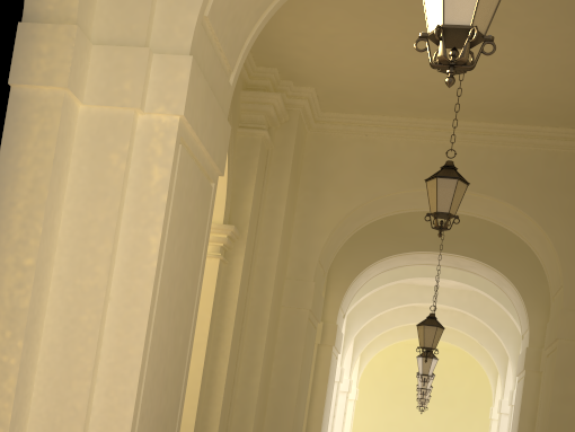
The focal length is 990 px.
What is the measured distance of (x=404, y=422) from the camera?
40.5 metres

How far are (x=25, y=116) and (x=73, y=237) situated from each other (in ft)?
2.84

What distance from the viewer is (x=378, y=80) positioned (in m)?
14.2

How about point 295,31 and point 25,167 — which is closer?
point 25,167

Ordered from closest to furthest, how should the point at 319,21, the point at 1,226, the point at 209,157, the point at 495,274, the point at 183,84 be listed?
the point at 1,226 < the point at 183,84 < the point at 209,157 < the point at 319,21 < the point at 495,274

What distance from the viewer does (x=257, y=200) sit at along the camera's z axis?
14164mm

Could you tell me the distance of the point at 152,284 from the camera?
21.9 feet

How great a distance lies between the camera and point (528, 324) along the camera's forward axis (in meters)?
19.2

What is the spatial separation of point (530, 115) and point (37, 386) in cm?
1004

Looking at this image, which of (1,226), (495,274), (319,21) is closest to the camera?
(1,226)

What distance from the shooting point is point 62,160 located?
6727 mm

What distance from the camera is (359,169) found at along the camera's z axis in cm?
1557

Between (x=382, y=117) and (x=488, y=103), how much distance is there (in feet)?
5.52

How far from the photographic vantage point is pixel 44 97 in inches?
263

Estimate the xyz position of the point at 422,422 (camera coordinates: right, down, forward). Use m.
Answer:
(5.51, 8.42, 40.39)

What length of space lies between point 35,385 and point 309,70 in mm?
8439

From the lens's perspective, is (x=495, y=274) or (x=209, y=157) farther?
(x=495, y=274)

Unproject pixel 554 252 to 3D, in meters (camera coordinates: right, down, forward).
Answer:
(3.87, 0.57, 15.07)

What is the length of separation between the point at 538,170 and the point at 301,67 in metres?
3.92

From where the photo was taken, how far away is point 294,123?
48.6 ft

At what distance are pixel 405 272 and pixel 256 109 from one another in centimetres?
1174

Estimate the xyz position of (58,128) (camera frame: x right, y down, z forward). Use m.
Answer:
(-1.53, -0.59, 6.62)
